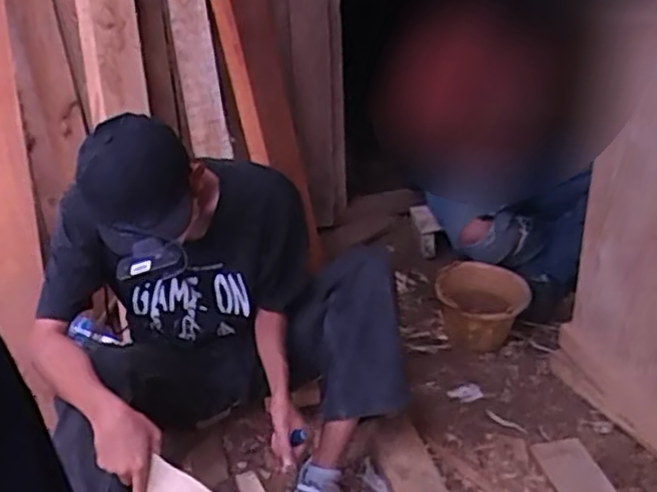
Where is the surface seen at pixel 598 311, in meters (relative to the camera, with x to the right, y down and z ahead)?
(0.577, 0.140, 1.496)

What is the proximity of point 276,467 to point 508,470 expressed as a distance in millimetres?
475

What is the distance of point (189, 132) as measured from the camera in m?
1.80

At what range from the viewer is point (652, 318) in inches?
51.82

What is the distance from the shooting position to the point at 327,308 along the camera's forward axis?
51.71 inches

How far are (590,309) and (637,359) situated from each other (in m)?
0.16

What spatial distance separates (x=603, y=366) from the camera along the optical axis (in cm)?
149.6

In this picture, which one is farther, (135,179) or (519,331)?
(519,331)

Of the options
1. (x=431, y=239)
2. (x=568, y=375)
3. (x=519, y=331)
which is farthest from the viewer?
(x=431, y=239)

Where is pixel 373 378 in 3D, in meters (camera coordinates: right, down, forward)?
(0.079, 0.234, 1.236)

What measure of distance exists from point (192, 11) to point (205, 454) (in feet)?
3.54

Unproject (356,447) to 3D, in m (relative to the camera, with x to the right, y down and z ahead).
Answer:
(0.057, 0.419, 1.454)

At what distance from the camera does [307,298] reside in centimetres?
136.2

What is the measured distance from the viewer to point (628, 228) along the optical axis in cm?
128.9

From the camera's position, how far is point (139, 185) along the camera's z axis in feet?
3.55

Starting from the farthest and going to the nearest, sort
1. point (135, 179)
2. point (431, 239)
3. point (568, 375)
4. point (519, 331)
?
point (431, 239) → point (519, 331) → point (568, 375) → point (135, 179)

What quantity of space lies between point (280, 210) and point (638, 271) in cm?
68.0

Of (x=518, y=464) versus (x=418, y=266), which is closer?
(x=518, y=464)

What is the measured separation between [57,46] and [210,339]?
0.89 m

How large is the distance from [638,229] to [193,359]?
0.89 meters

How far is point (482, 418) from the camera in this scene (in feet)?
5.03

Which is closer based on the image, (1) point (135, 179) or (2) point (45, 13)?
(1) point (135, 179)

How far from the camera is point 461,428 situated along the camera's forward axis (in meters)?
1.52
